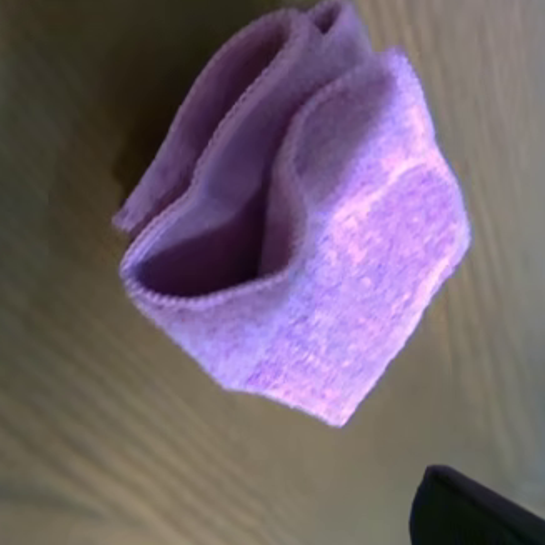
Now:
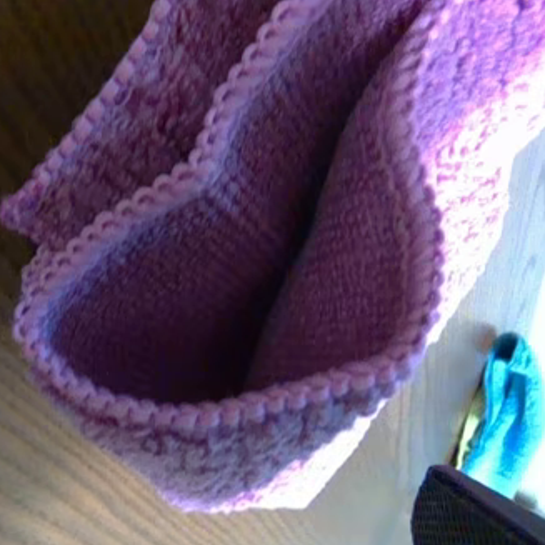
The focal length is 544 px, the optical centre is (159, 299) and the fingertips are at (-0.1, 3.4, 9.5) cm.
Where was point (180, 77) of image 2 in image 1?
[188, 155]
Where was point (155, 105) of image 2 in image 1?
[175, 170]
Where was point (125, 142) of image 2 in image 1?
[165, 187]
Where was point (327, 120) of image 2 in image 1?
[261, 172]
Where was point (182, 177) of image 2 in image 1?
[186, 198]
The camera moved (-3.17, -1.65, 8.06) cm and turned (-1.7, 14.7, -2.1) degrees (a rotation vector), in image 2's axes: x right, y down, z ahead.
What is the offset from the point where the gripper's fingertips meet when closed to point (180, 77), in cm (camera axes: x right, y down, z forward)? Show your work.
In image 1: (188, 155)
Lens distortion: small
With the camera's turn undone = (188, 155) rotated by (1.7, -14.7, 2.1) degrees = (52, 133)
Disparity in x = 52 - 180 = -128 px
Pixels from centre = 52 - 159 = -107 px
Depth = (focal length × move right - pixels from centre × move ahead) / disparity = (544 × (-3.17) - (-107) × 8.06) / (-128) = (-1724.48 - (-862.42)) / (-128) = -862.06 / (-128) = 6.7 cm
Right of the camera = (x - centre x) × depth / focal length = (180 - 159) × 6.7 / 544 = 0.3 cm
Down from the camera = (y - centre y) × depth / focal length = (77 - 299) × 6.7 / 544 = -2.7 cm
From the fingertips = (right, down, depth) - fingertips = (0.3, -2.7, 6.7) - (-0.1, 3.4, 9.5) = (0.4, -6.1, -2.8) cm
Between the fingers? no
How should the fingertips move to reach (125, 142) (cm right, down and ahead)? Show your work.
In image 1: (165, 187)
Lens distortion: small
With the camera's turn undone = (165, 187) rotated by (1.7, -14.7, 2.1) degrees = (27, 164)
Disparity in x = 27 - 125 = -98 px
Pixels from centre = 27 - 159 = -132 px
Depth = (focal length × move right - pixels from centre × move ahead) / disparity = (544 × (-3.17) - (-132) × 8.06) / (-98) = (-1724.48 - (-1063.92)) / (-98) = -660.56 / (-98) = 6.7 cm
Right of the camera = (x - centre x) × depth / focal length = (125 - 159) × 6.7 / 544 = -0.4 cm
Down from the camera = (y - centre y) × depth / focal length = (142 - 299) × 6.7 / 544 = -1.9 cm
From the fingertips = (right, down, depth) - fingertips = (-0.4, -1.9, 6.7) - (-0.1, 3.4, 9.5) = (-0.3, -5.3, -2.8) cm
Between the fingers? no
